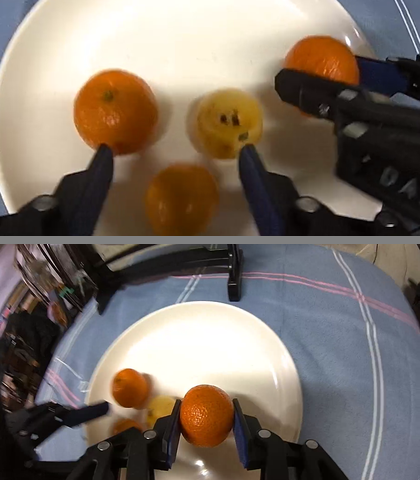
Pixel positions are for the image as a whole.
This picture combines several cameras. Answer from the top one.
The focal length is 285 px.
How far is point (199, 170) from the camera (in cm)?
13.1
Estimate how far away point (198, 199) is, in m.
0.122
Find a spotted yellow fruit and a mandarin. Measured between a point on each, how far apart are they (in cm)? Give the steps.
Spotted yellow fruit: at (229, 123), depth: about 13.6 cm
Mandarin: at (116, 110), depth: about 13.3 cm
Gap in the image plane: about 5.5 cm
Depth gap = 13.6 - 13.3 = 0.3 cm
Total distance = sqrt(gap in the image plane^2 + depth gap^2) = sqrt(5.5^2 + 0.3^2) = 5.5 cm
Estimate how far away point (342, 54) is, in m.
0.125
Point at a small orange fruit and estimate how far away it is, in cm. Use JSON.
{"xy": [180, 202], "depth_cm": 12.0}
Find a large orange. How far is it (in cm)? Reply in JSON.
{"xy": [322, 63], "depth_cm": 12.6}
